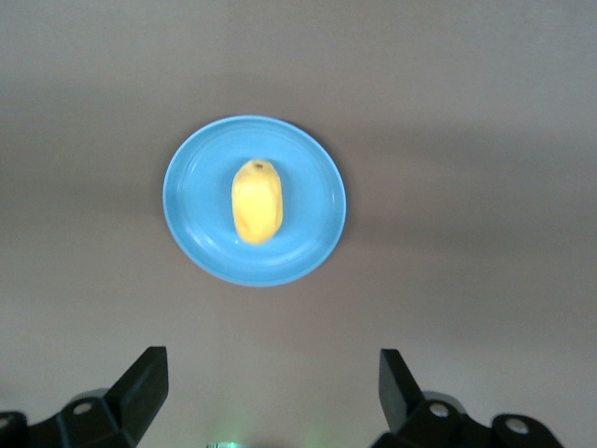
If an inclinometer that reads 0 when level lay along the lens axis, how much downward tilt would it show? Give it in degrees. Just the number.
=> 65
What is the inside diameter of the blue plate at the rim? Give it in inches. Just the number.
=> 7.5
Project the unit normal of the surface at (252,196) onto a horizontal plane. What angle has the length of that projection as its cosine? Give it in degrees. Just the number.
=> 83
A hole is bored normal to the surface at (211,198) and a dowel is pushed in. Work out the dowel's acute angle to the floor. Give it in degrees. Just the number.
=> 84
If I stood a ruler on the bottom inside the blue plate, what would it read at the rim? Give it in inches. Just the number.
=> 0.7
